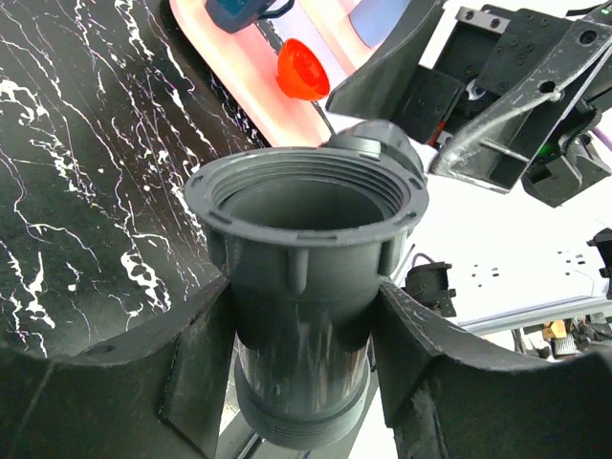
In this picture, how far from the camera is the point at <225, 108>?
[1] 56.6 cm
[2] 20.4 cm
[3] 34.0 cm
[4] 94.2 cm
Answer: 1
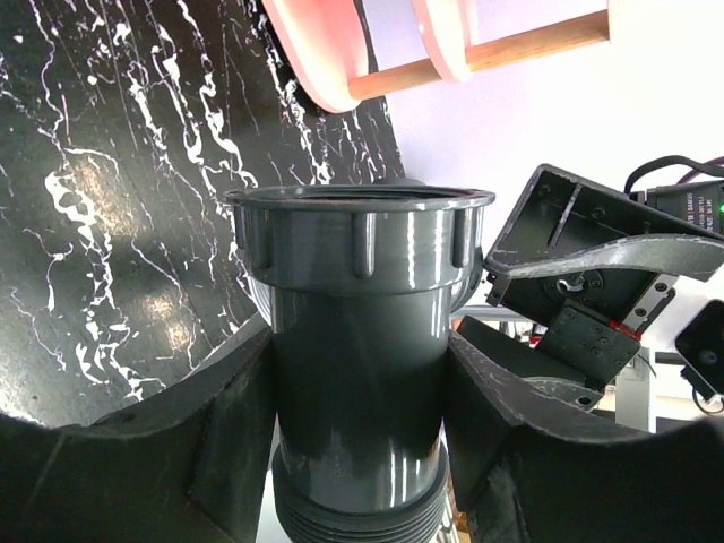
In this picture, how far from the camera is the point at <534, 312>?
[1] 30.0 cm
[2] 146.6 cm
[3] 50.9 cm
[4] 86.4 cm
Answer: 1
